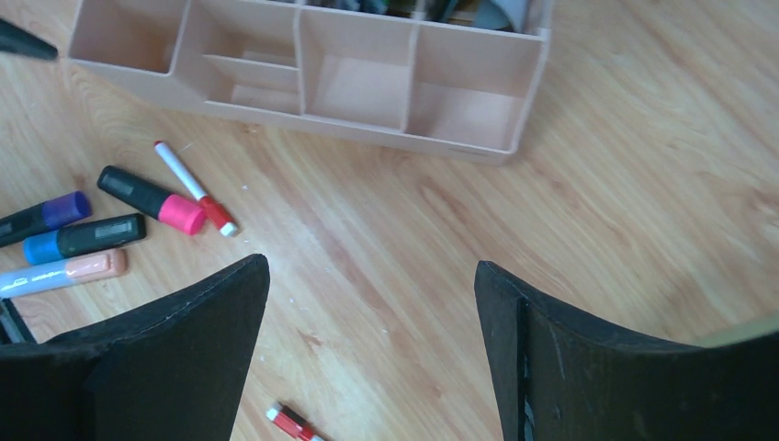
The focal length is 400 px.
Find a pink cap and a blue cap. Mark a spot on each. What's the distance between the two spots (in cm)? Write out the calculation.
Pink cap: at (182, 213), depth ≈ 33.3 cm
Blue cap: at (41, 252), depth ≈ 34.4 cm
Offset across the image ≈ 13.5 cm
Depth offset = 34.4 − 33.3 = 1.1 cm
Distance = √(offset across the image² + depth offset²) = √(13.5² + 1.1²) = 13.5 cm
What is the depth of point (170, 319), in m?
0.086
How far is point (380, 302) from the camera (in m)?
0.326
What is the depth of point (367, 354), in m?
0.323
